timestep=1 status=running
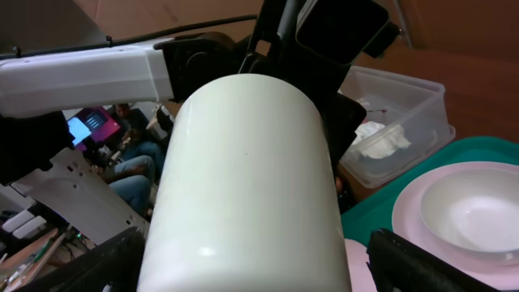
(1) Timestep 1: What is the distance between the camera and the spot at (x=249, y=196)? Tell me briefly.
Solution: Depth: 6.8 centimeters.
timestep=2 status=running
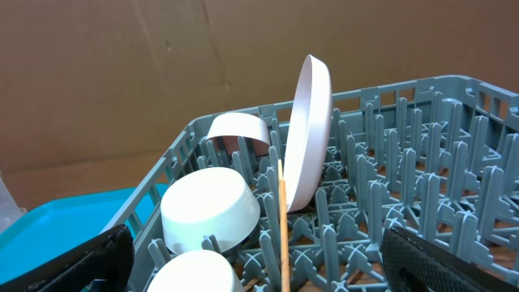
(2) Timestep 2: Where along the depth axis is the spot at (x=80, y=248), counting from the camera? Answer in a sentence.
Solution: I'd estimate 7.3 centimeters.
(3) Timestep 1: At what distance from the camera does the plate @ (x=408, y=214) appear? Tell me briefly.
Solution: About 38.3 centimeters from the camera.
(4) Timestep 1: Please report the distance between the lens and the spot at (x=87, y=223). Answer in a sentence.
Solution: I'd estimate 33.3 centimeters.
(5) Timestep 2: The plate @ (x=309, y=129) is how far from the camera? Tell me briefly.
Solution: Estimated at 22.6 centimeters.
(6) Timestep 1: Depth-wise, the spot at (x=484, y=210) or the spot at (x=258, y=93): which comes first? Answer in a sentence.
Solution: The spot at (x=258, y=93) sits closer.
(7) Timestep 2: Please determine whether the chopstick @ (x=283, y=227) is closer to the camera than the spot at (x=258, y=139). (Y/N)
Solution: Y
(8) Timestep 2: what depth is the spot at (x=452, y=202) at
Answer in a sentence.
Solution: It's 30.5 centimeters away.
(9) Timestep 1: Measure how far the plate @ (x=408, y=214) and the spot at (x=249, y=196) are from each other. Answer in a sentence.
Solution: My estimate is 39.7 centimeters.
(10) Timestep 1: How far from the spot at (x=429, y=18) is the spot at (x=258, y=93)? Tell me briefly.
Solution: About 80.6 centimeters.
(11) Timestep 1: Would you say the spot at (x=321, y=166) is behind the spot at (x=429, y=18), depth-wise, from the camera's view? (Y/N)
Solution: N
